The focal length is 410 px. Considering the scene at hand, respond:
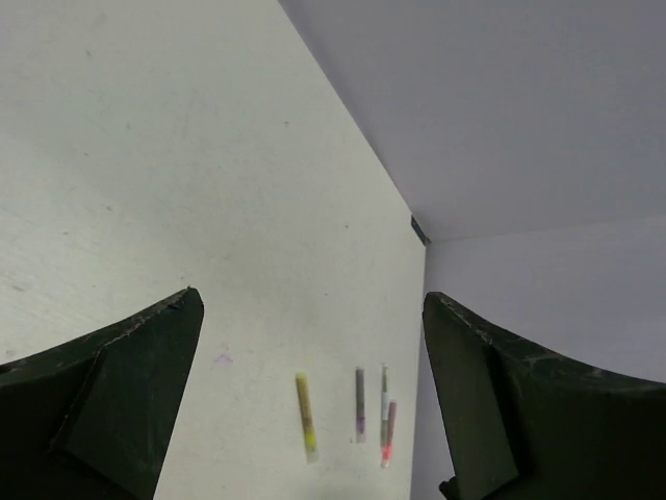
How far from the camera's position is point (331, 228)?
0.660 m

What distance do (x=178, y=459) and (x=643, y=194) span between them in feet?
3.132

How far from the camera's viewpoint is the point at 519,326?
900mm

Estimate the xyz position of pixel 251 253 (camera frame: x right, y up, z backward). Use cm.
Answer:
(-8.9, 0.0, -49.3)

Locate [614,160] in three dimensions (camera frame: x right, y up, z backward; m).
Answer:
(0.546, 0.176, -0.763)

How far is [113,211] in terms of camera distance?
0.350 m

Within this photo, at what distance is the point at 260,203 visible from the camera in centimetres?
51.9

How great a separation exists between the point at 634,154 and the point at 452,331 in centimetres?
84.9

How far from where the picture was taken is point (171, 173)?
1.335ft

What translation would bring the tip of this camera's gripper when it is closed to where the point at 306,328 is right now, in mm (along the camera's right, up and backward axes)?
(-21, -88, -424)

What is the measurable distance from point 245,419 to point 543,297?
73.8 centimetres

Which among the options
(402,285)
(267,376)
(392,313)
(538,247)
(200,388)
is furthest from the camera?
(538,247)

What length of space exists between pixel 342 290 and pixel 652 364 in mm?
607

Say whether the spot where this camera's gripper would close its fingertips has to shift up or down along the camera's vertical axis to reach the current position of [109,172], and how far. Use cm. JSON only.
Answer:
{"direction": "up", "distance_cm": 8.7}

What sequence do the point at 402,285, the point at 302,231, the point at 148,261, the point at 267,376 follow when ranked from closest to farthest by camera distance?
the point at 148,261 → the point at 267,376 → the point at 302,231 → the point at 402,285

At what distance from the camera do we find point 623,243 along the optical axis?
875 millimetres

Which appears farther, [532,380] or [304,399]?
[304,399]

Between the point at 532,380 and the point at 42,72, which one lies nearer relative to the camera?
the point at 532,380

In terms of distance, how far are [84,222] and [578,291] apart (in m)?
0.929

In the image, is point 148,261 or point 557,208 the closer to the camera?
point 148,261

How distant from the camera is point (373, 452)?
2.293 feet

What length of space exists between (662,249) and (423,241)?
1.632 ft

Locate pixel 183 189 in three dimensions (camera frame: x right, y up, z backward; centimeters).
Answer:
(-14.5, 6.6, -41.8)

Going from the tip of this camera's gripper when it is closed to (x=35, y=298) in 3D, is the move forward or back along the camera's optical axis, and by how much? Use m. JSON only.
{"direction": "forward", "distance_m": 0.143}

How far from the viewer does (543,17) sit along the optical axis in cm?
56.7

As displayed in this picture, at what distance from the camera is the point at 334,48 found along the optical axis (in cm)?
67.0

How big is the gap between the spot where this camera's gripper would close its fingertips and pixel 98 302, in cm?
25.6
